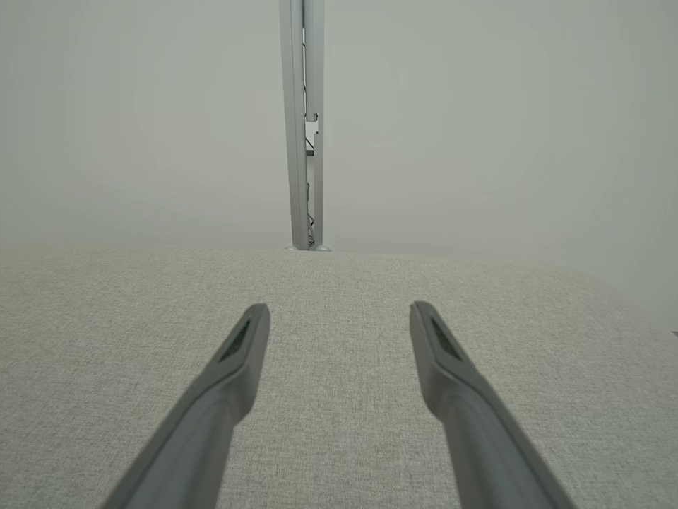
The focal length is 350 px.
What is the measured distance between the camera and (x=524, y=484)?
57 millimetres

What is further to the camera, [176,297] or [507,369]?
[176,297]

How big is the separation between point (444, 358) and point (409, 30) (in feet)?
1.945

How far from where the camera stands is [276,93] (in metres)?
0.584

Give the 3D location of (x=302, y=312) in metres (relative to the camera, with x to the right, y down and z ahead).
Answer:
(-0.033, 0.053, 0.315)

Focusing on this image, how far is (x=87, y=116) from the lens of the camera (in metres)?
0.607

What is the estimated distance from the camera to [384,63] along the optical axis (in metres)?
0.561

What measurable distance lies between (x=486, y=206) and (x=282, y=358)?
548 mm

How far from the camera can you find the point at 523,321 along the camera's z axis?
12.91 inches

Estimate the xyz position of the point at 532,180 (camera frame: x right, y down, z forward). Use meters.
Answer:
(0.355, -0.135, 0.639)

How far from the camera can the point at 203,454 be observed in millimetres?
64

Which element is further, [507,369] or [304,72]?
[304,72]

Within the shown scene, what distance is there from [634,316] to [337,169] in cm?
48.0

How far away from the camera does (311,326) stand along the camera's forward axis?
0.297 meters

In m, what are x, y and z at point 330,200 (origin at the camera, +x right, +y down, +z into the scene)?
(-0.016, -0.105, 0.677)

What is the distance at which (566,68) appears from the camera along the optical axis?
0.548m

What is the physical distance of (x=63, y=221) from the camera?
2.303 ft

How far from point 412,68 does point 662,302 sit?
74.1 cm

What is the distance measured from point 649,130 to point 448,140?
33.9 centimetres

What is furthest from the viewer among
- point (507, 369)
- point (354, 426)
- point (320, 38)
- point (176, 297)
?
point (320, 38)

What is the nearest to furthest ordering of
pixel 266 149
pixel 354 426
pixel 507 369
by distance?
pixel 354 426 → pixel 507 369 → pixel 266 149

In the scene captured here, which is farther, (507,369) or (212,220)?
(212,220)

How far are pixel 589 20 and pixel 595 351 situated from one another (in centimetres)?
51.6
